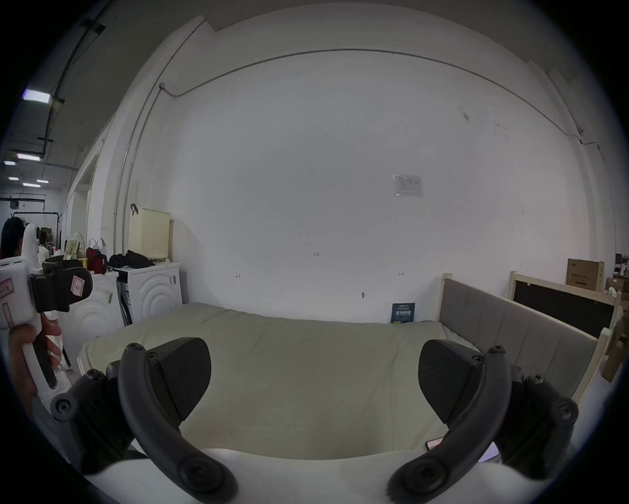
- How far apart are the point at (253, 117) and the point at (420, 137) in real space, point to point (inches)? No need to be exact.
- About 58in
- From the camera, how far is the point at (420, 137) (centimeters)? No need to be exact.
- About 115cm
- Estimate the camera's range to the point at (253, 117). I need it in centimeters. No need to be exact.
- About 138cm
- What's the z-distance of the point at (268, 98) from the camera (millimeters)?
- About 1353mm
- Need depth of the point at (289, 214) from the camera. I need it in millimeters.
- About 1343mm
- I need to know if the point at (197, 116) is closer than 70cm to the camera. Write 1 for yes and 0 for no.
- 0
